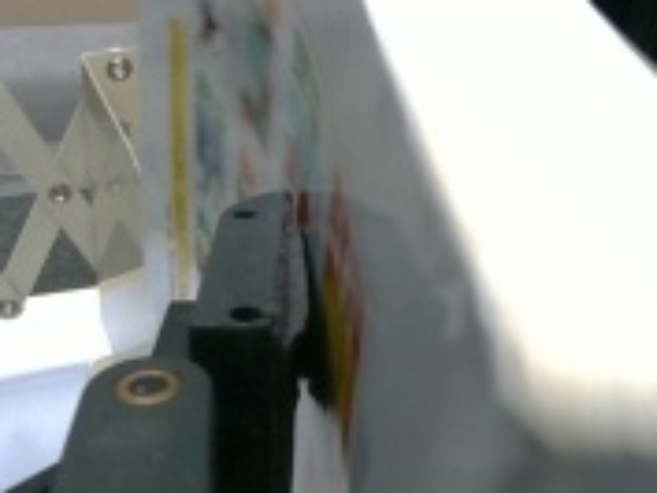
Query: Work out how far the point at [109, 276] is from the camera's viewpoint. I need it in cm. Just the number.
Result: 34.9
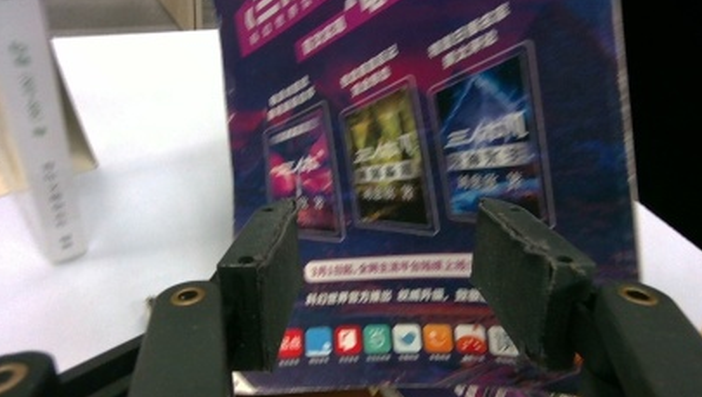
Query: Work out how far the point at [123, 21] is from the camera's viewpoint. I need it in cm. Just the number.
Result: 159.1
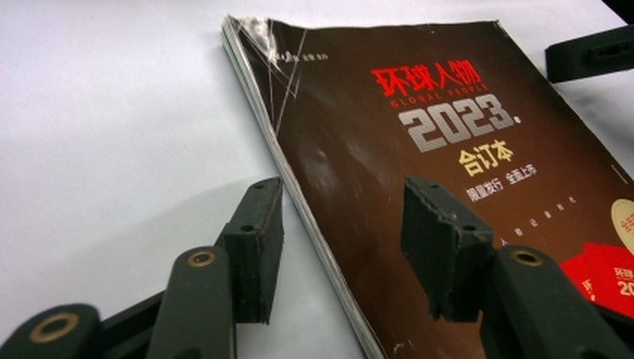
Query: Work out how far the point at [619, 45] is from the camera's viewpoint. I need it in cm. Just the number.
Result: 17.9
